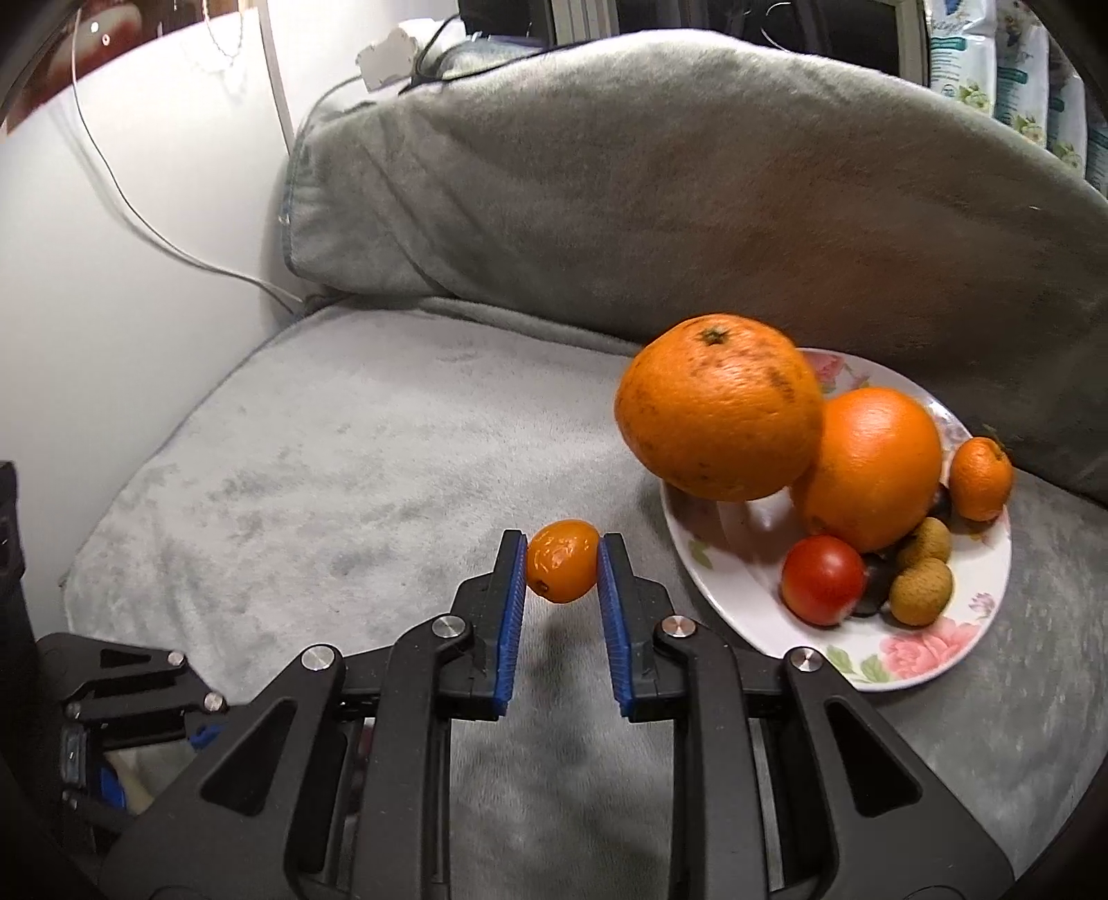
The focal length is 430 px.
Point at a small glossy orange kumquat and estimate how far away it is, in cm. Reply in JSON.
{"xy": [563, 563], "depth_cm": 12.5}
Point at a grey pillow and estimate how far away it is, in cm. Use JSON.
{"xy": [658, 181], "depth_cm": 18.1}
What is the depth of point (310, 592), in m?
0.172
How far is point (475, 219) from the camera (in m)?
0.259
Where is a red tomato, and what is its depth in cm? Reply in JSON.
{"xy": [823, 578], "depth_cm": 11.5}
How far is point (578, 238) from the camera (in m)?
0.231
